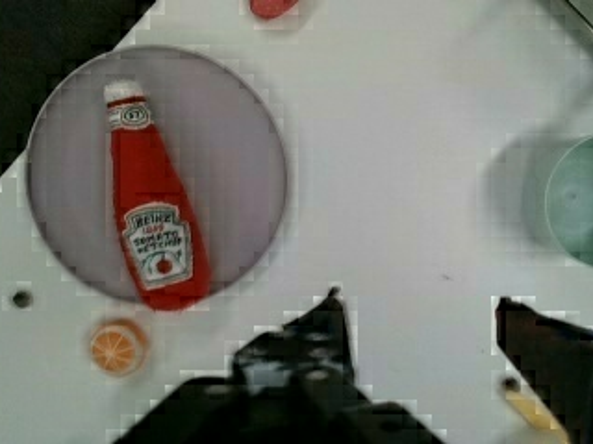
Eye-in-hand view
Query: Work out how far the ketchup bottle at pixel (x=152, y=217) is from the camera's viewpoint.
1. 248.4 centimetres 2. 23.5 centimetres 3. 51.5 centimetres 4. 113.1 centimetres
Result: 3.
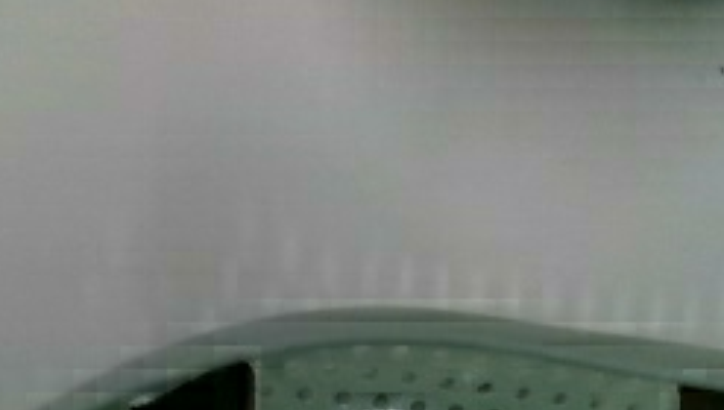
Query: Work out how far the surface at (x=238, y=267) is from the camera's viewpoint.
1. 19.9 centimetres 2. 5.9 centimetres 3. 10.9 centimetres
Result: 1.
